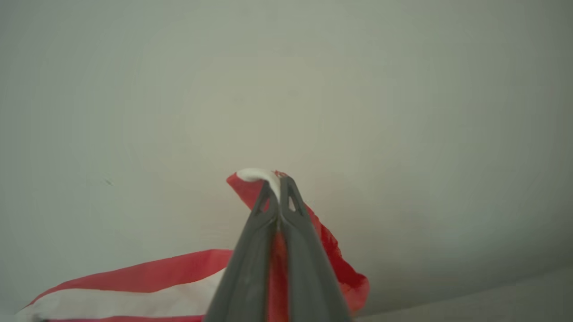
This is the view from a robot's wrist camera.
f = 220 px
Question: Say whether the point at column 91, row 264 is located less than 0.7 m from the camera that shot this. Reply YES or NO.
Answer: YES.

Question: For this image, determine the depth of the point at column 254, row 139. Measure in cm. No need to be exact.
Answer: Approximately 26 cm.

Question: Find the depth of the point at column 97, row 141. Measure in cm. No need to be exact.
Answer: Approximately 31 cm.

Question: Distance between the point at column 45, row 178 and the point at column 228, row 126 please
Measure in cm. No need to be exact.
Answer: About 38 cm apart.

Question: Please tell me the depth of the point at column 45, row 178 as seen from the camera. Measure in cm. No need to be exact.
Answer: Roughly 37 cm from the viewpoint.

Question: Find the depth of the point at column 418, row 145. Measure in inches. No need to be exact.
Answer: Estimated at 9 in.

